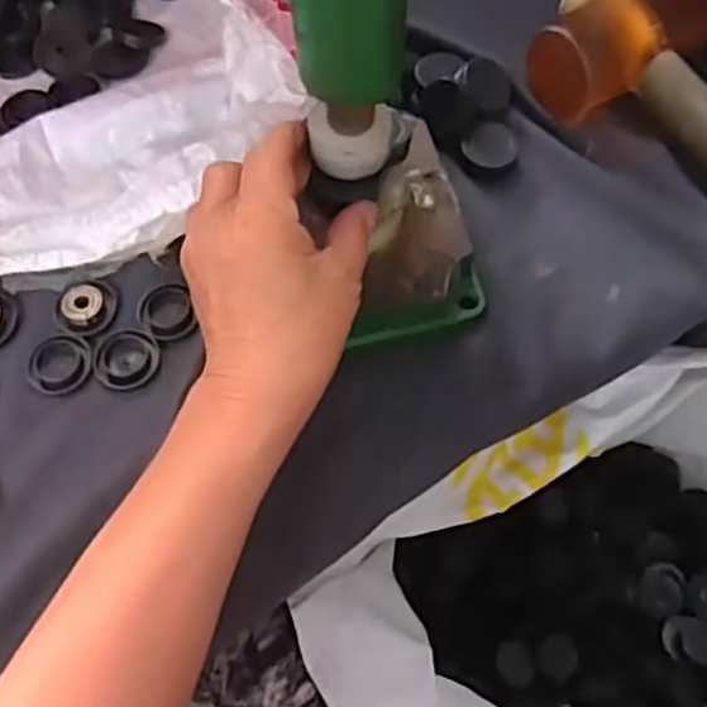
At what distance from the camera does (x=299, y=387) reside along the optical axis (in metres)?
0.342

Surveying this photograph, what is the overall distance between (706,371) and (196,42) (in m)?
0.393

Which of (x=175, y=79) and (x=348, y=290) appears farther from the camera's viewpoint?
(x=175, y=79)

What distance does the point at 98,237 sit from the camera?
1.474 feet

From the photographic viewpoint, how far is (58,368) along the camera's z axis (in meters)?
0.429

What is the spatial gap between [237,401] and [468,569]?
1.190 feet

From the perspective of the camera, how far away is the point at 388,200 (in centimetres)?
41.0

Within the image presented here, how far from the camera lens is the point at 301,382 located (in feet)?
1.124

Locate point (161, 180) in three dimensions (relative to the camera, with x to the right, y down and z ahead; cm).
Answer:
(-10.3, -9.3, 44.0)

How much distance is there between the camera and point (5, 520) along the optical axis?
39.5 cm

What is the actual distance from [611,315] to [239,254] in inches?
8.40

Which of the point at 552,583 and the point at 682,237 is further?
the point at 552,583

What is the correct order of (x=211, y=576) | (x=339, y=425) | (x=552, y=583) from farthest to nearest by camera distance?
(x=552, y=583), (x=339, y=425), (x=211, y=576)

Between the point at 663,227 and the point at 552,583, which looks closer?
the point at 663,227

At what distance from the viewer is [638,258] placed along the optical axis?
0.454 meters

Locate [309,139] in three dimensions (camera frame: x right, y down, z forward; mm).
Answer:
(-21, -100, 383)

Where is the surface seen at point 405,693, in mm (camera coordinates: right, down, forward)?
(27, 179, 431)

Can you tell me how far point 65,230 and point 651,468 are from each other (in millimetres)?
504

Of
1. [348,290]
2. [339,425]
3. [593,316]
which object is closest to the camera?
[348,290]

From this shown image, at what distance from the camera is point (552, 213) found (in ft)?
1.548

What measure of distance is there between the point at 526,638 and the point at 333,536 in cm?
28.5

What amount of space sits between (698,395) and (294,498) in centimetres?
33.4

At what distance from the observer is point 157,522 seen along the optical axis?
0.314 m
